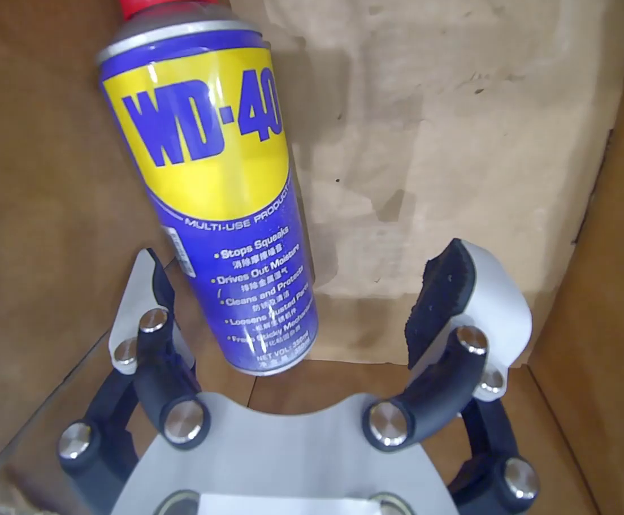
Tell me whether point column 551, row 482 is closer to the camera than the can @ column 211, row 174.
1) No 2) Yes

1

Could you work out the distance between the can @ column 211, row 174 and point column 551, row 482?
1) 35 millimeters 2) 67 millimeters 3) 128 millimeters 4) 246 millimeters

4

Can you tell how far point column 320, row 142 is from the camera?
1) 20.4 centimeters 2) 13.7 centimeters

2

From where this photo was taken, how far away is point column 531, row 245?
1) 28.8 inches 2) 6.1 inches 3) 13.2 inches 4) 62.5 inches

2

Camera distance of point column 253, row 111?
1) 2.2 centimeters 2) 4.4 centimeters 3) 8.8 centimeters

3

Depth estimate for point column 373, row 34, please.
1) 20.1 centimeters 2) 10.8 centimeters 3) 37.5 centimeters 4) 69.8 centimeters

2

